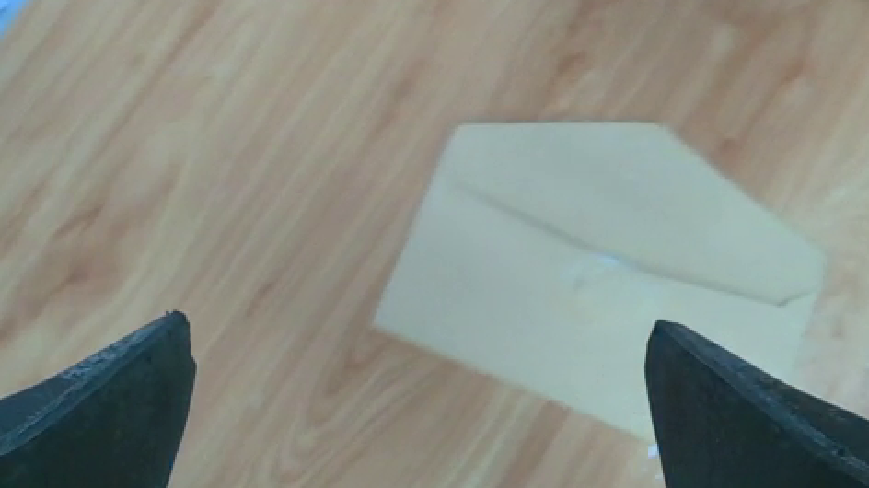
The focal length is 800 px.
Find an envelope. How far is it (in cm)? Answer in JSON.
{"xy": [415, 330], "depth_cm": 45.0}
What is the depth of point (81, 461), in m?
0.100
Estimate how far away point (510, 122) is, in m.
0.473
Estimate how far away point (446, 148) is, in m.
0.473
